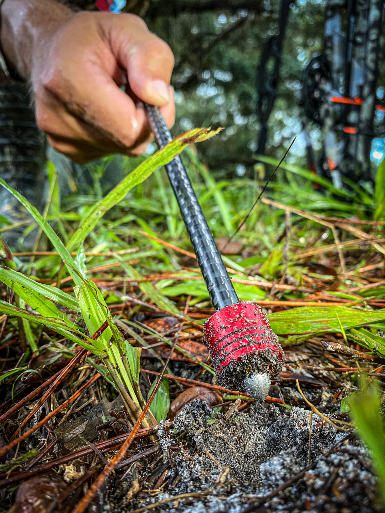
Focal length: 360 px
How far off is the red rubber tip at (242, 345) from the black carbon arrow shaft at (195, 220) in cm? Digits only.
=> 6.1
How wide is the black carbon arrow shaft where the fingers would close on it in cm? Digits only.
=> 0.9
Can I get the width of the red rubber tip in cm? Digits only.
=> 2.2
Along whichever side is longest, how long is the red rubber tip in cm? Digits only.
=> 3.1
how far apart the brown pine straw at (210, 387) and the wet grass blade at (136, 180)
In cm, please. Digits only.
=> 8.6
